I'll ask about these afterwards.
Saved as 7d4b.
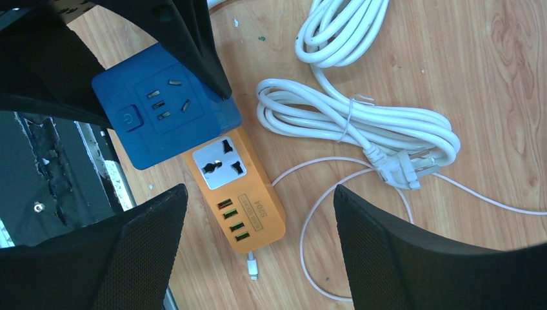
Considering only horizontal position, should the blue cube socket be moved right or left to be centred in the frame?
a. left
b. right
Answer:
b
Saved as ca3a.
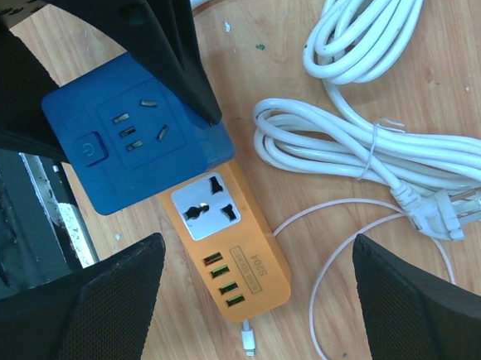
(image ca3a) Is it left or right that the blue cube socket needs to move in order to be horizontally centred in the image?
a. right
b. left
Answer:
a
